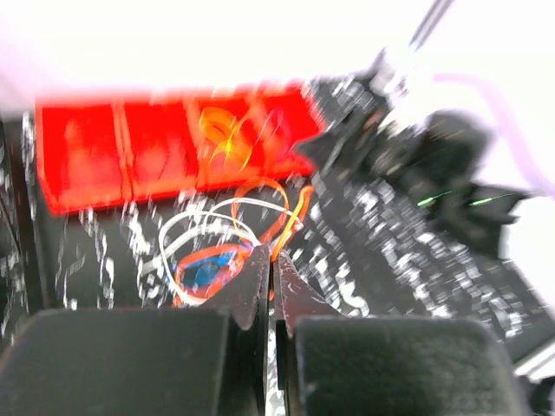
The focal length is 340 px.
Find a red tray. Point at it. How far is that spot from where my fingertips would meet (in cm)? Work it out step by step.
Where the fingertips would meet: pixel (274, 255), depth ≈ 14.9 cm
Red tray: pixel (110, 152), depth ≈ 61.0 cm
Forward = object depth - fingertip depth = 61.0 - 14.9 = 46.1 cm
Right of the fingertips ≈ -30.4 cm
Down from the fingertips ≈ -12.7 cm
Straight-line distance = √(forward² + right² + down²) = √(46.1² + (-30.4)² + (-12.7)²) = 56.7 cm
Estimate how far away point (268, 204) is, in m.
0.64
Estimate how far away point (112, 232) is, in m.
0.55
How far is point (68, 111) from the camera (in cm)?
56.0
